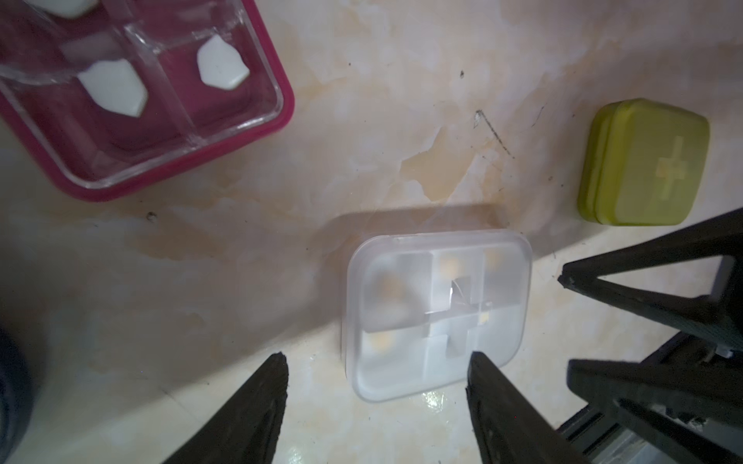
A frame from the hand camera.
**Question:** Distance from the end of the fingers to the yellow-green pillbox, please.
1) 18.9 cm
2) 32.2 cm
3) 54.8 cm
**Answer:** 1

